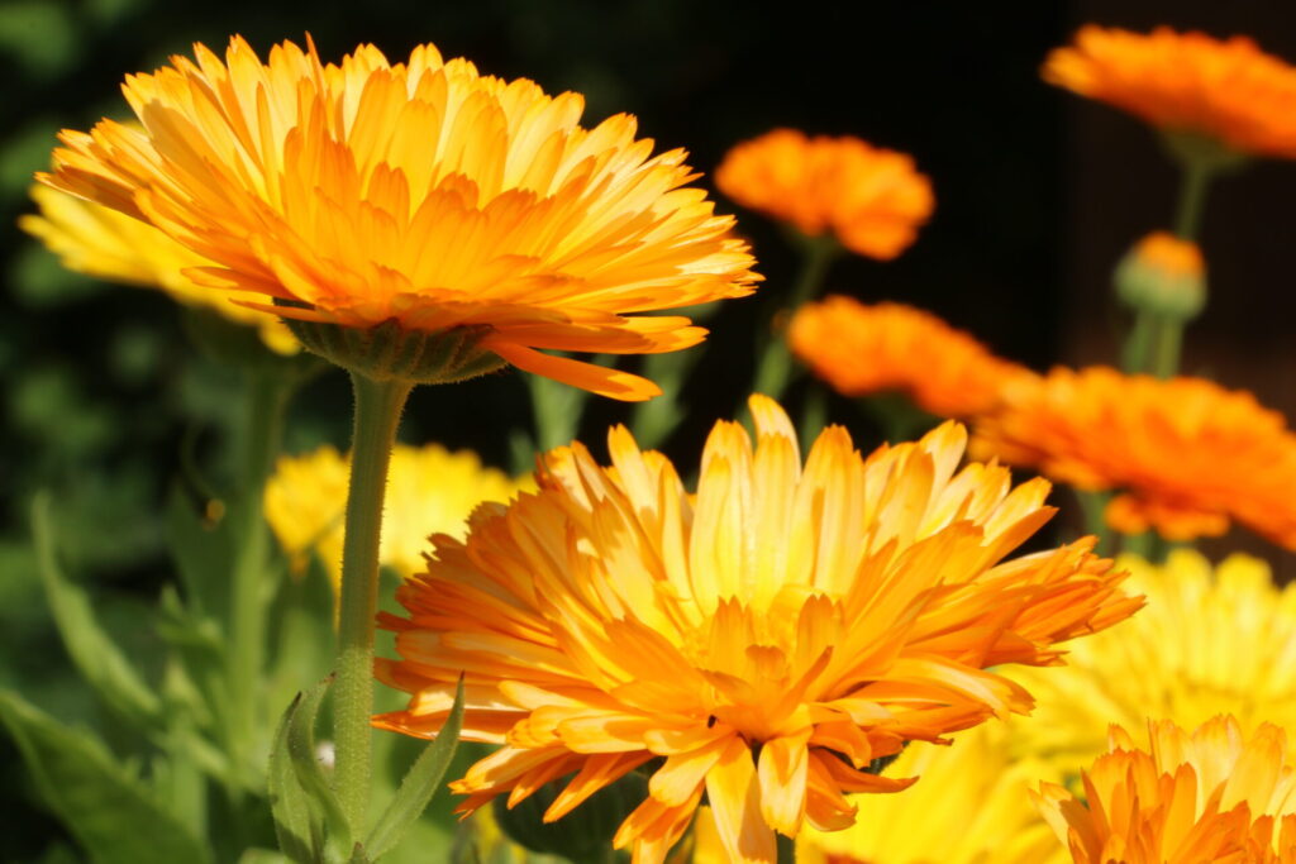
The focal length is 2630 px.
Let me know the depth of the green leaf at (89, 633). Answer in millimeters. 309 millimeters.
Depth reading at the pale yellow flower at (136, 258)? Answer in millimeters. 301 millimeters.
